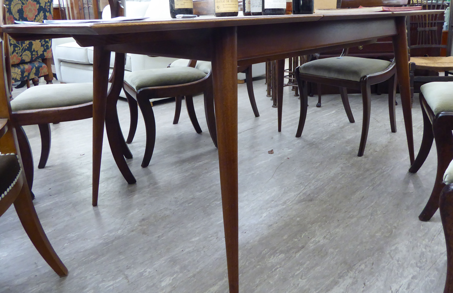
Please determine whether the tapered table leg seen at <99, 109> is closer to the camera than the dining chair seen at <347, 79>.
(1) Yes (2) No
(1)

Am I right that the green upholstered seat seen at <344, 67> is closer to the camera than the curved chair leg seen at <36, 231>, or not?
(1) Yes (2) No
(2)

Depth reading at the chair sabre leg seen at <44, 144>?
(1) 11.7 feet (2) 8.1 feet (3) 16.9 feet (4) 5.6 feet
(2)

